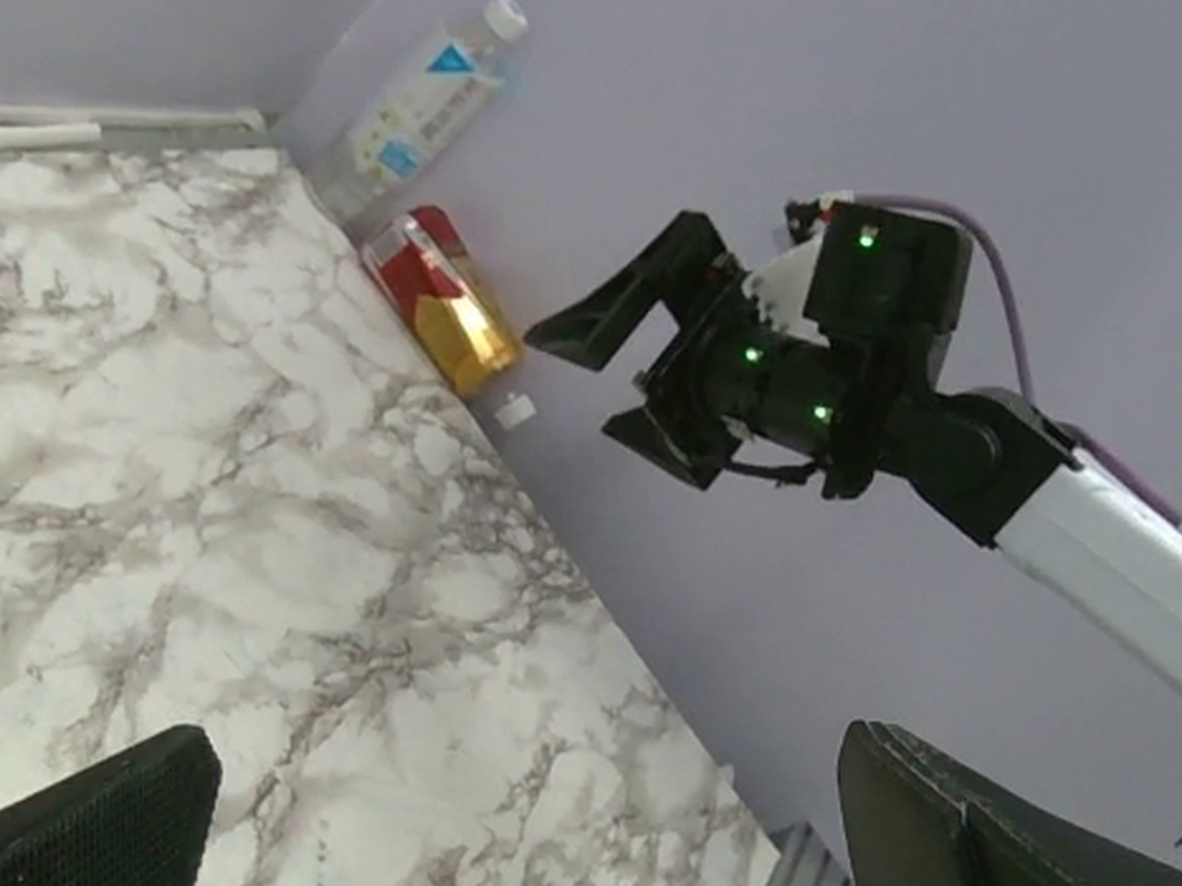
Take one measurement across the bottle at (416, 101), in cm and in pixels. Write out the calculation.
Real size ≈ 5.9 cm
Opposite edges: (395, 80), (454, 139)
Size in the image = √((454 - 395)² + (139 - 80)²) = 83 px
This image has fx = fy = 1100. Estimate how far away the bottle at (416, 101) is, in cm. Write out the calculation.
Distance from the camera = focal length × real size / size in the image = 1100 × 5.9 / 83 = 78.2 cm
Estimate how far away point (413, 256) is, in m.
0.848
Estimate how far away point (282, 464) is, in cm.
69.7
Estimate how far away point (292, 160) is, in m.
0.874
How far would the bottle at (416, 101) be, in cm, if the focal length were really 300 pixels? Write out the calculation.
Distance from the camera = focal length × real size / size in the image = 300 × 5.9 / 83 = 21.3 cm
